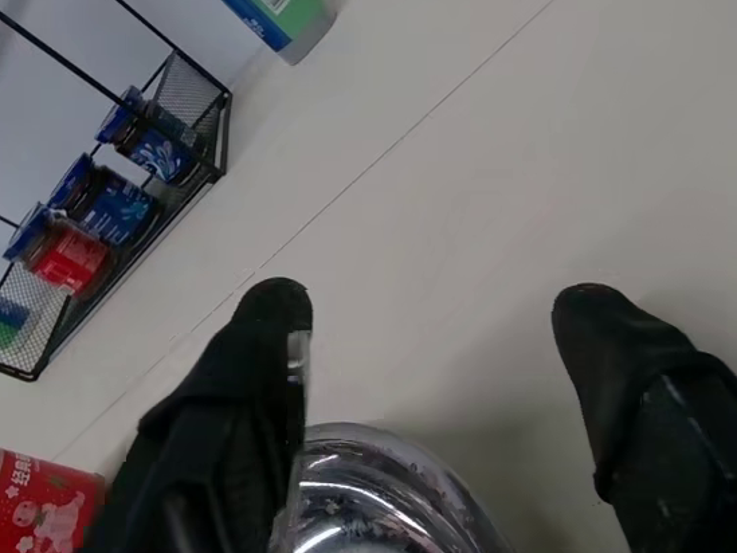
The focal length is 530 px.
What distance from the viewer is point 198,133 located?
0.48 m

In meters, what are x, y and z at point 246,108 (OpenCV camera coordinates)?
(-0.111, -0.155, 0.480)

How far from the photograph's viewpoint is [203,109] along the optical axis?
520mm

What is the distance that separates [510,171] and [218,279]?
0.20m

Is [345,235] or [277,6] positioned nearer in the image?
[345,235]

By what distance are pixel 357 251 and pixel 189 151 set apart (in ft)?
0.88

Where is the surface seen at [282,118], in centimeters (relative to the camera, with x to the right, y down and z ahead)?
(-6.4, -11.9, 39.4)

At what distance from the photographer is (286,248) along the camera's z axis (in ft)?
0.90

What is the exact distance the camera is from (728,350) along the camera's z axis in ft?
0.34

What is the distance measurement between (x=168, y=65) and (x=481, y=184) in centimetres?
41.6

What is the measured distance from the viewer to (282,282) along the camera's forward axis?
0.349ft

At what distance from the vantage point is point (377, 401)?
166 millimetres

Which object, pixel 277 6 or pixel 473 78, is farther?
pixel 277 6

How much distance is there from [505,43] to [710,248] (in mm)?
148

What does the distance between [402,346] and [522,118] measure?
9.5cm

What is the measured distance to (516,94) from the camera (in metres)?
0.20

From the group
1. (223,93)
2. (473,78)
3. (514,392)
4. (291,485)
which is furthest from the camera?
(223,93)

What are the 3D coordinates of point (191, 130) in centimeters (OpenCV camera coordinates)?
(-16.2, -13.3, 48.0)

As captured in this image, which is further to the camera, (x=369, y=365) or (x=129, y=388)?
(x=129, y=388)

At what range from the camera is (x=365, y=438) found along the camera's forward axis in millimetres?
131

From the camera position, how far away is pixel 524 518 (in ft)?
0.37

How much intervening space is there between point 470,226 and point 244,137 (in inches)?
12.08

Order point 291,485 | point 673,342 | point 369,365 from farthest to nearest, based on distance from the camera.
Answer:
point 369,365 > point 291,485 > point 673,342
